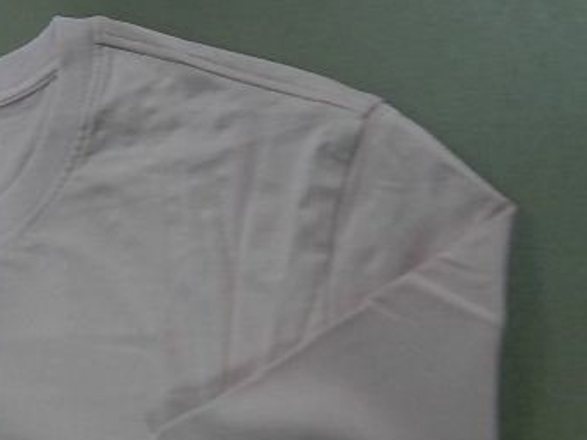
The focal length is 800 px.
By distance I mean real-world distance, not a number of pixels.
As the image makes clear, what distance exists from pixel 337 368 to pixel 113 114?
0.142 metres

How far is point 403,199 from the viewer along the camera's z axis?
11.90 inches

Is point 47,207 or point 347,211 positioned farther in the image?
point 47,207

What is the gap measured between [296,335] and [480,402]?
6.9cm

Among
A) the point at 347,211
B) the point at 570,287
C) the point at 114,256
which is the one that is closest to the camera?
the point at 570,287

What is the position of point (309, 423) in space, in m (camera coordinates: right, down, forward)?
(0.006, 0.073, 0.294)

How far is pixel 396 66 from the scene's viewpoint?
1.029 feet

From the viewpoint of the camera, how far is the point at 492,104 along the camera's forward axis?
302mm

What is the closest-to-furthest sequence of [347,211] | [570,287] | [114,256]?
1. [570,287]
2. [347,211]
3. [114,256]

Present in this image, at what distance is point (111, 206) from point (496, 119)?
0.158 meters

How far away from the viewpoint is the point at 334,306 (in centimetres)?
30.3

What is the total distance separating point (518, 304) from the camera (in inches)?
11.40

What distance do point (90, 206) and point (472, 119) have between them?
0.523 ft

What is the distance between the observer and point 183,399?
12.34 inches

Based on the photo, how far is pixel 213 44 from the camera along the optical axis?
33.4 centimetres

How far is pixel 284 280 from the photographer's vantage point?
30.9 cm

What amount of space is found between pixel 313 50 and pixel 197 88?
51 millimetres

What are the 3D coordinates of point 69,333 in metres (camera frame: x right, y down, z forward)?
(-0.092, 0.047, 0.328)

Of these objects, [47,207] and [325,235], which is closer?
[325,235]

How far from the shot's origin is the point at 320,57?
1.055 ft

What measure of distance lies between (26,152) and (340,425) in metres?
0.178

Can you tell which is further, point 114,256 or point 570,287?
point 114,256

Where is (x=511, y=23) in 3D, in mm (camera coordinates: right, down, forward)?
(83, -75, 305)
